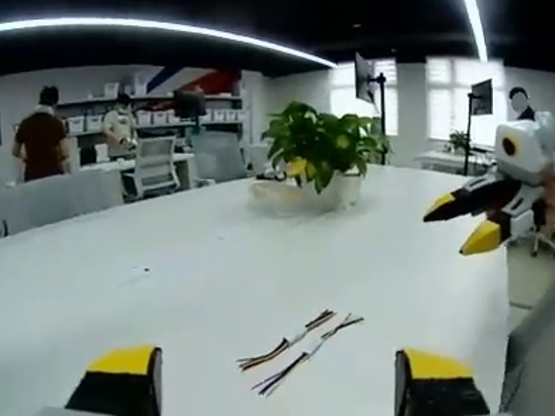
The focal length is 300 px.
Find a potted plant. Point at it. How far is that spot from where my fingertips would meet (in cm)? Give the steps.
Where the fingertips would meet: at (276, 328), depth ≈ 12.4 cm
Potted plant: at (325, 151), depth ≈ 82.1 cm
Forward = object depth - fingertip depth = 82.1 - 12.4 = 69.7 cm
Right of the fingertips ≈ 12.3 cm
Down from the fingertips ≈ -22.6 cm
Distance = √(forward² + right² + down²) = √(69.7² + 12.3² + (-22.6)²) = 74.3 cm
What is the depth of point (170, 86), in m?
5.572
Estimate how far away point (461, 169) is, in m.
3.009
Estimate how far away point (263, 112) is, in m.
6.947
